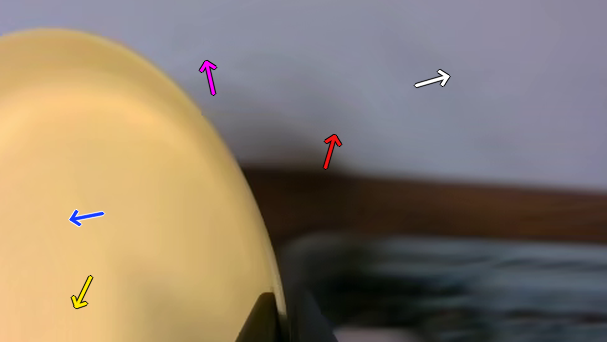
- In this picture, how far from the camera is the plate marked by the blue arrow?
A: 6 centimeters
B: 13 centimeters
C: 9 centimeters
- B
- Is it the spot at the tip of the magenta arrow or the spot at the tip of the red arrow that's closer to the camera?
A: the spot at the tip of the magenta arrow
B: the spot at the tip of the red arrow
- A
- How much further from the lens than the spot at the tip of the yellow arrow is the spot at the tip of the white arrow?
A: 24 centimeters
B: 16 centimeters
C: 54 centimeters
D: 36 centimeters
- A
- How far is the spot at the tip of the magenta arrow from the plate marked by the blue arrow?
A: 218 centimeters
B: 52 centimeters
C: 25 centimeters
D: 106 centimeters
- C
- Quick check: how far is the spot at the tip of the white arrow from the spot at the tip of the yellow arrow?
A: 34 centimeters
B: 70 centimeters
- A
